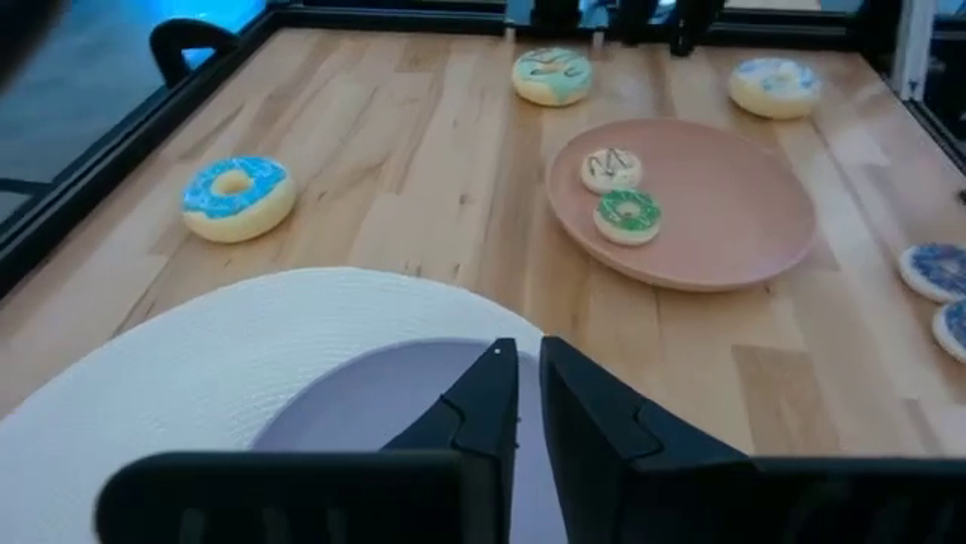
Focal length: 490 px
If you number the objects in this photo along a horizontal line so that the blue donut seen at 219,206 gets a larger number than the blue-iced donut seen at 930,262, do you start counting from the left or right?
Right
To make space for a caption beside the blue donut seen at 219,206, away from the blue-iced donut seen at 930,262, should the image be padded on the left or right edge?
Left
